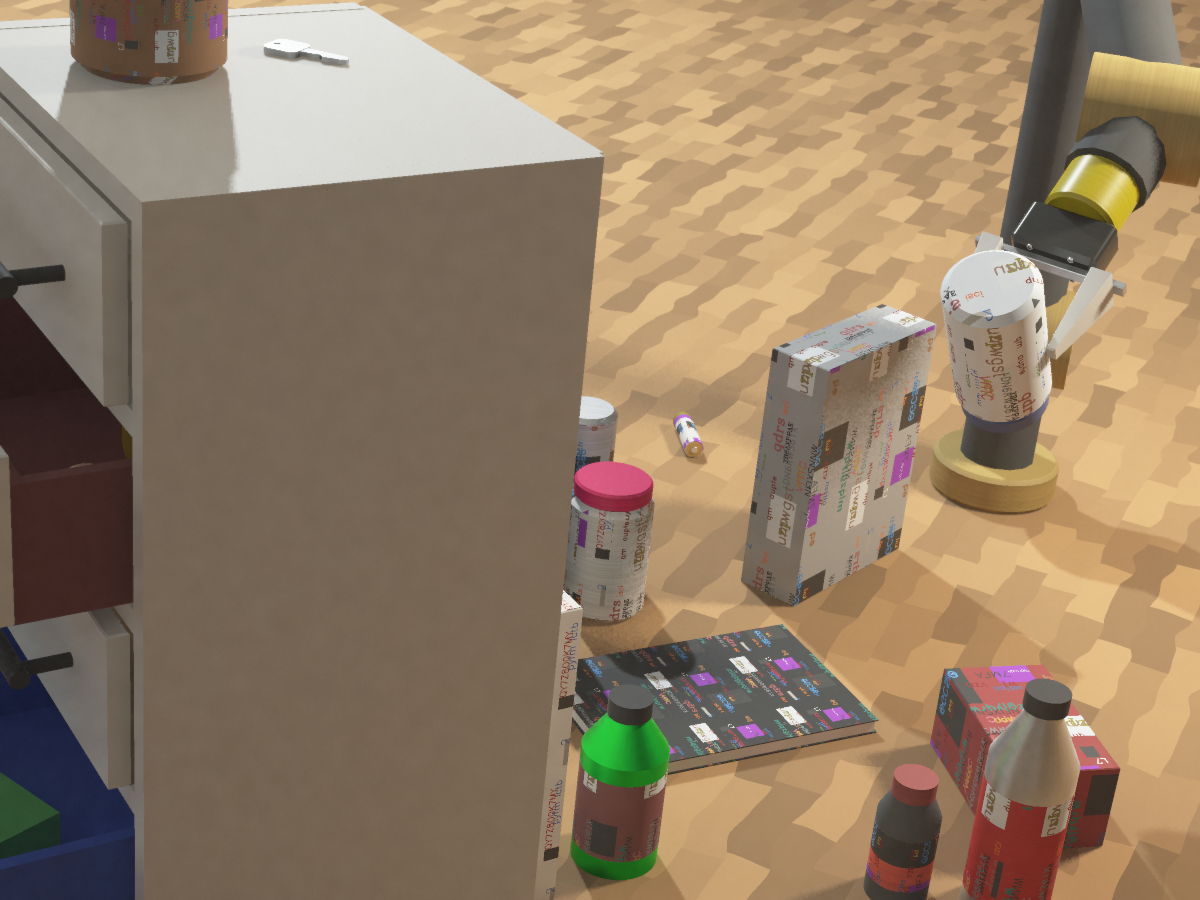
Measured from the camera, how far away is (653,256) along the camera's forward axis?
2.52 m

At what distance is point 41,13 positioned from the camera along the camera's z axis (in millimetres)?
3217

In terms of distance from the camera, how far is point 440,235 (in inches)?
40.47

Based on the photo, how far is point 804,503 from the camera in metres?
1.76

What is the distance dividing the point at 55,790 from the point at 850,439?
761 millimetres

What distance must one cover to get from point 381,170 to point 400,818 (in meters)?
0.37

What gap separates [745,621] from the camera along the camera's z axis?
5.799 feet

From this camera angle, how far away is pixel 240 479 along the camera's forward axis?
1.03 meters

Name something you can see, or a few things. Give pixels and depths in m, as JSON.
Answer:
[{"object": "bottle", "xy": [1024, 801], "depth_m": 1.382}]

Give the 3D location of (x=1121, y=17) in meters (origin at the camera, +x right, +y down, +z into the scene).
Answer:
(0.416, -0.345, 1.703)

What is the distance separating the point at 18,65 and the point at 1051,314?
42.72 inches

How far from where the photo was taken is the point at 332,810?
1.15 metres

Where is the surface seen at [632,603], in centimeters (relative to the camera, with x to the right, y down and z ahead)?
(2.7, 12.5, 174.1)

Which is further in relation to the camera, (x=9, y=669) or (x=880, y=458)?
(x=880, y=458)

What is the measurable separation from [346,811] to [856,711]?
0.59 metres

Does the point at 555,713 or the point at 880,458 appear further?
the point at 880,458

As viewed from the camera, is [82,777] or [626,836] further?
[626,836]

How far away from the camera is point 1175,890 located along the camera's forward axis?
1.49m
